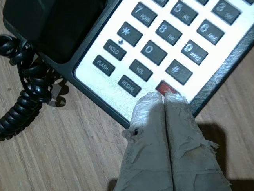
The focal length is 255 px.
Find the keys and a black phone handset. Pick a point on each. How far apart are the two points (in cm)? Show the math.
Keys: pixel (171, 32), depth ≈ 15.8 cm
Black phone handset: pixel (53, 12), depth ≈ 14.4 cm
Difference in the image plane ≈ 6.9 cm
Depth difference = 15.8 − 14.4 = 1.4 cm
Distance = √(difference in the image plane² + depth difference²) = √(6.9² + 1.4²) = 7.0 cm
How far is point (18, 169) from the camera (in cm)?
21.0
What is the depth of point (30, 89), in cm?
18.7
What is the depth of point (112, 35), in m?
0.166
